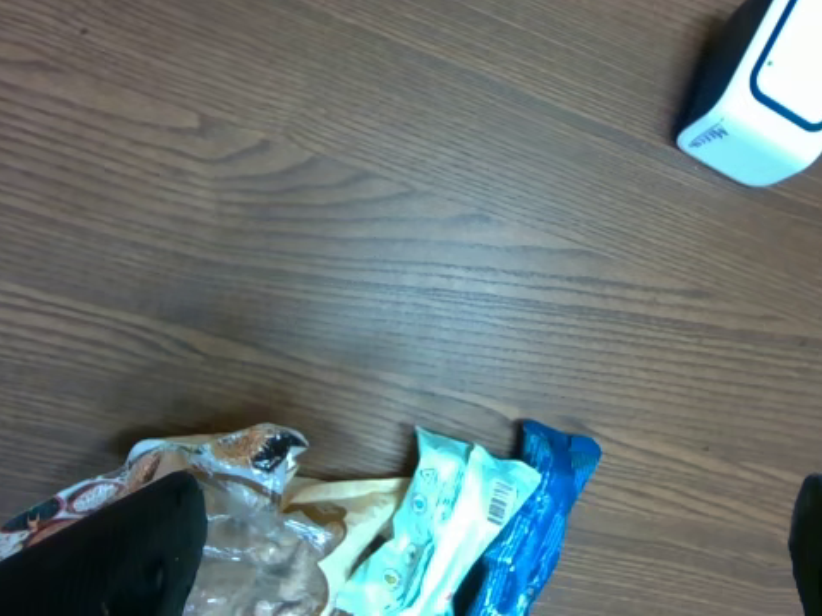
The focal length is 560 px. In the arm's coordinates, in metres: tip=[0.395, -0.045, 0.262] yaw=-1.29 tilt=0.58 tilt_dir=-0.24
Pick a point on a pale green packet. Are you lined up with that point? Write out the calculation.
Pale green packet: at (472, 488)
Spot straight below the gripper: (355, 375)
Error right in the picture ≈ 0.064 m
Error up in the picture ≈ -0.063 m
Picture right, in the arm's axes = (cos(yaw), sin(yaw)) = (cos(-1.29), sin(-1.29)) = (0.277, -0.961)
Picture up, in the arm's axes = (-sin(yaw), cos(yaw)) = (0.961, 0.277)
Move = error right × picture right + error up × picture up = 0.064 × (0.277, -0.961) + (-0.063) × (0.961, 0.277) = (-0.043, -0.079) m
Goal = tip + move = (0.395, -0.045) + (-0.043, -0.079) = (0.352, -0.124) m
Distance to move = √((-0.043)² + (-0.079)²) = 0.090 m
Lined up (within 0.02 m)? 0.090 ≥ 0.02, so no
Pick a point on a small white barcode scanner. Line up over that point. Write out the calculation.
Small white barcode scanner: at (795, 48)
Spot straight below the gripper: (355, 375)
Error right in the picture ≈ 0.272 m
Error up in the picture ≈ 0.217 m
Picture right, in the arm's axes = (cos(yaw), sin(yaw)) = (cos(-1.29), sin(-1.29)) = (0.277, -0.961)
Picture up, in the arm's axes = (-sin(yaw), cos(yaw)) = (0.961, 0.277)
Move = error right × picture right + error up × picture up = 0.272 × (0.277, -0.961) + 0.217 × (0.961, 0.277) = (0.284, -0.201) m
Goal = tip + move = (0.395, -0.045) + (0.284, -0.201) = (0.679, -0.246) m
Distance to move = √(0.284² + (-0.201)²) = 0.348 m
Already lined up (within 0.02 m)? 0.348 ≥ 0.02, so no
